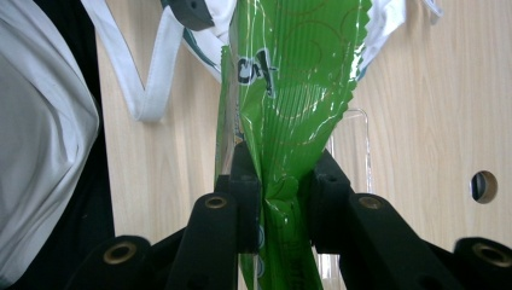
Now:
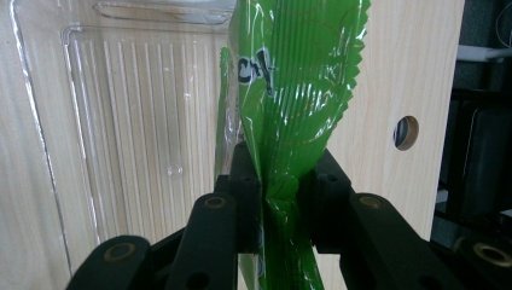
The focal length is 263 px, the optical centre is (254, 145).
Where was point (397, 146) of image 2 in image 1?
[477, 200]
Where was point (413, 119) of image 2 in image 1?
[489, 173]
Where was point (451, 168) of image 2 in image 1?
out of view
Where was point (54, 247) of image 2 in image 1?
hidden
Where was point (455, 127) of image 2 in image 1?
out of view
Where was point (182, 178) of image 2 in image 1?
hidden
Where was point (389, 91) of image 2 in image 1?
[458, 150]
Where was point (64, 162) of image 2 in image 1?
hidden
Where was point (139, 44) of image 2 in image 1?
hidden
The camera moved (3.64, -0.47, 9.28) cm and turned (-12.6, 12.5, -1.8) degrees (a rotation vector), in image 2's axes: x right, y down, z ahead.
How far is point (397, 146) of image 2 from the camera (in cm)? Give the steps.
Match in image 1: (477, 200)
Lens distortion: small
Without the rotation = (477, 200) rotated by (12.6, -12.5, 1.8) degrees = (389, 143)
Disparity in x = 389 - 397 = -8 px, too small to triangulate
Depth by eye ≈ 36.4 cm
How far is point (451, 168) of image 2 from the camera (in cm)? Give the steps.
Match in image 1: out of view, so can't triangulate
Depth by eye ≈ 85.3 cm
